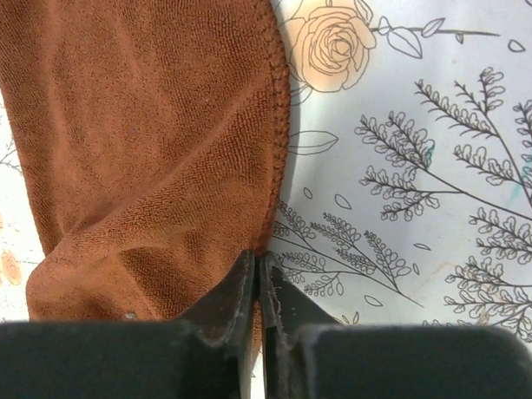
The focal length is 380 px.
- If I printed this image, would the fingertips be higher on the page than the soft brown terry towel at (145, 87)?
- no
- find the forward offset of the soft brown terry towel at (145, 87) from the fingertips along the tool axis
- 6 cm
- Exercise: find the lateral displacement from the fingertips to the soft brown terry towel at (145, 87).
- 5 cm to the left
